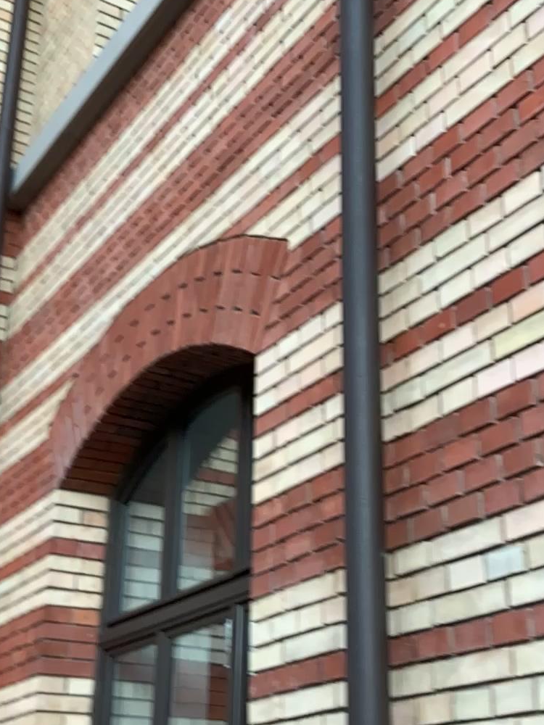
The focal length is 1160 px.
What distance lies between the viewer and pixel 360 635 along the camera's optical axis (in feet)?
8.34

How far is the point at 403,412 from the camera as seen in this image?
281 centimetres

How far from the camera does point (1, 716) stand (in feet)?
15.1

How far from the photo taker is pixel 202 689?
4017 millimetres

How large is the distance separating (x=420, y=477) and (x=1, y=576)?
8.69 ft

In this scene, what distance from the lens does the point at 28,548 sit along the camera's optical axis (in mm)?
4911

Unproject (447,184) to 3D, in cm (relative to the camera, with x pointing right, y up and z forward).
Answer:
(44, 45, 291)

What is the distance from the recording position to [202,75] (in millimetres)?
4509

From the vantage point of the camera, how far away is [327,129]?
3.49 m

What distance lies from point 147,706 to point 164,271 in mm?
1798

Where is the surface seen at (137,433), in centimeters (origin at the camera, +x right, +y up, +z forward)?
(-57, -30, 490)

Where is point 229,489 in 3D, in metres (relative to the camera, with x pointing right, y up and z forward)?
(-0.15, -0.44, 4.01)

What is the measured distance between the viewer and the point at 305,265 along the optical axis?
344cm

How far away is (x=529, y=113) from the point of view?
8.87 feet
